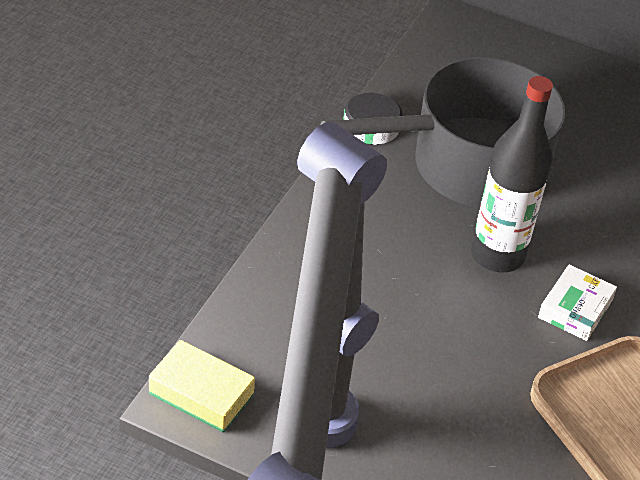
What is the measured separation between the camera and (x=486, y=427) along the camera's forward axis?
185.8 cm

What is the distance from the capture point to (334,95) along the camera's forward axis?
3.429 m

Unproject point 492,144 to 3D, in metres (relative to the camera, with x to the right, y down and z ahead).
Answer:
(0.255, -0.141, 2.224)

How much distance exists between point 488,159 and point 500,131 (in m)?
0.194

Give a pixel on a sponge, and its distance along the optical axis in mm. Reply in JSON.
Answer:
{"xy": [201, 386], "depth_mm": 1818}

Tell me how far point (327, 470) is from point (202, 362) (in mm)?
204

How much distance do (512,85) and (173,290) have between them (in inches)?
39.53

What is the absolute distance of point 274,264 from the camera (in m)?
2.019

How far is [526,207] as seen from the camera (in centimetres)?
196.2

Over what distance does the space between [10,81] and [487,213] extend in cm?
167.6

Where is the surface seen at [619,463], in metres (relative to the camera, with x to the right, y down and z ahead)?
(0.365, 0.272, 1.834)

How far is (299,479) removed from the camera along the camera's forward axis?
4.230 feet

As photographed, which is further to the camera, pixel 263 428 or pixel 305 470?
pixel 263 428

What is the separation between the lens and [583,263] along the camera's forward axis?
207.4cm

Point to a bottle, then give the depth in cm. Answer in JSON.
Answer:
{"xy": [515, 185], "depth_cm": 193.2}

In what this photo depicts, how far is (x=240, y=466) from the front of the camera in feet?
5.854

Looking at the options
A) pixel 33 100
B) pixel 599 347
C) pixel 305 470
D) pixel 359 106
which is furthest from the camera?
pixel 33 100

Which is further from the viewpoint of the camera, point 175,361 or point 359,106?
point 359,106

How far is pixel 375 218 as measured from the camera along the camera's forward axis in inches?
82.62
